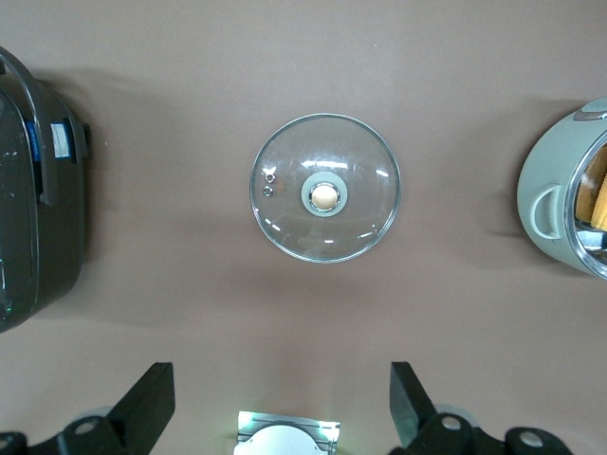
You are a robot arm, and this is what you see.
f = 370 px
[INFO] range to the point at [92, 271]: 25.0 inches
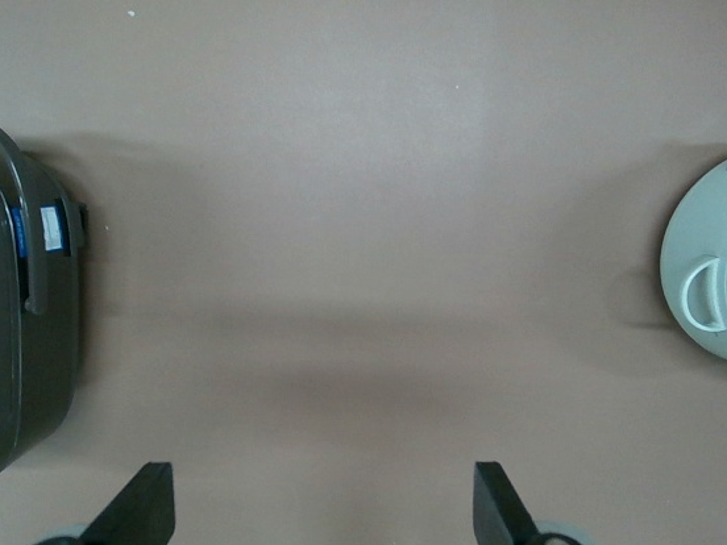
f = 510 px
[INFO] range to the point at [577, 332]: 24.1 inches
